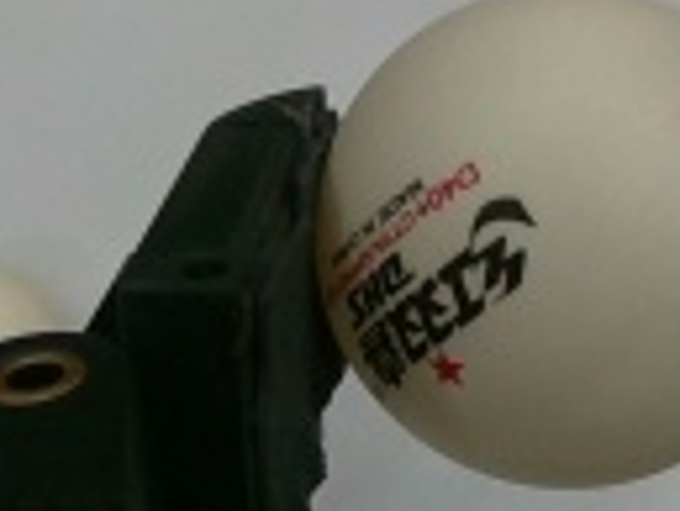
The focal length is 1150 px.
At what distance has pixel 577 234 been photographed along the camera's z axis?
0.066 m

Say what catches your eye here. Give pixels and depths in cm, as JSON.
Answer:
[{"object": "ball", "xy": [571, 234], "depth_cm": 6.6}]

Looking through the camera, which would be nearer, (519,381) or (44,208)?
(519,381)

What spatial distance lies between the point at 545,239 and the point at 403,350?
0.040 feet

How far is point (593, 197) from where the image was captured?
0.218ft

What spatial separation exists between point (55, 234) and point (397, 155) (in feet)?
0.695

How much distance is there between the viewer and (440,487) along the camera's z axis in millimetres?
233

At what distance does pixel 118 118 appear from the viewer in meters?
0.290

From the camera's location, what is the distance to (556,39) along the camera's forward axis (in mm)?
72

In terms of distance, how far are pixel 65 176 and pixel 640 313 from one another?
0.231m

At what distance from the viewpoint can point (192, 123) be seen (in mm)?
287

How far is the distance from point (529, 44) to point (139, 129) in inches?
8.88

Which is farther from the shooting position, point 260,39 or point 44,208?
point 260,39

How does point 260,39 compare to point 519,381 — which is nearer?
point 519,381

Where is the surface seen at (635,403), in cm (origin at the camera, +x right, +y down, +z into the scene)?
(1.8, 0.9, 7.0)

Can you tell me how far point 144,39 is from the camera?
0.304 metres

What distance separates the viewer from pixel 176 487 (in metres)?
0.075

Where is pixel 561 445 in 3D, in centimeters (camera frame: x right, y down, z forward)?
(1.4, 1.2, 7.2)
